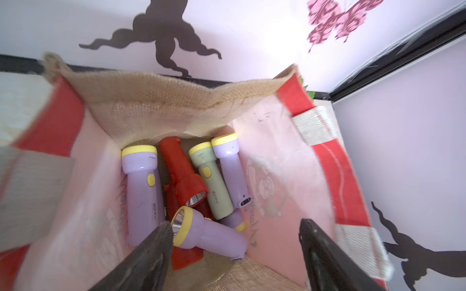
- the lilac flashlight @ (141,196) offset left or right of the jaws (centimetres): 12.5 to the left
- side offset from the fingertips to the pale green flashlight @ (214,186) (centimetres): 3.4 to the left
- the pale green flashlight @ (214,186) offset from the fingertips along pointing direction (centimetres): 14.2
- the lilac flashlight @ (141,196) depth value (centimetres): 21.8
